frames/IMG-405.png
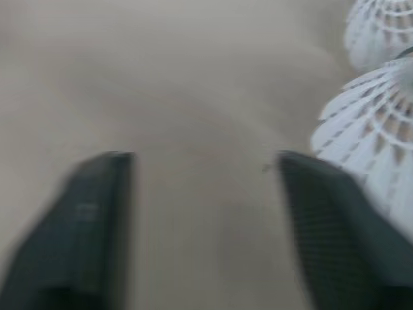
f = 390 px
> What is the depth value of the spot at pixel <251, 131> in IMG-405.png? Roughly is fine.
Approximately 14cm.
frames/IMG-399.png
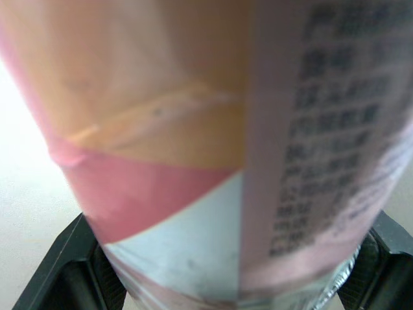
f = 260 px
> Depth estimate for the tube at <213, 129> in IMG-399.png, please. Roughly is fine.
Approximately 4cm.
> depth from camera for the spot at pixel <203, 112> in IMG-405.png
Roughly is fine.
Approximately 15cm.
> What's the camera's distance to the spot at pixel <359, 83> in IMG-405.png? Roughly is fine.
Approximately 14cm.
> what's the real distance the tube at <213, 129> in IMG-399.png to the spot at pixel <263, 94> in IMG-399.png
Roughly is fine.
Approximately 1cm.
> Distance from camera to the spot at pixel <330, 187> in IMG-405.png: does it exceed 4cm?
Yes.
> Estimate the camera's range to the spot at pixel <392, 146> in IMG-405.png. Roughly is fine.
Approximately 13cm.
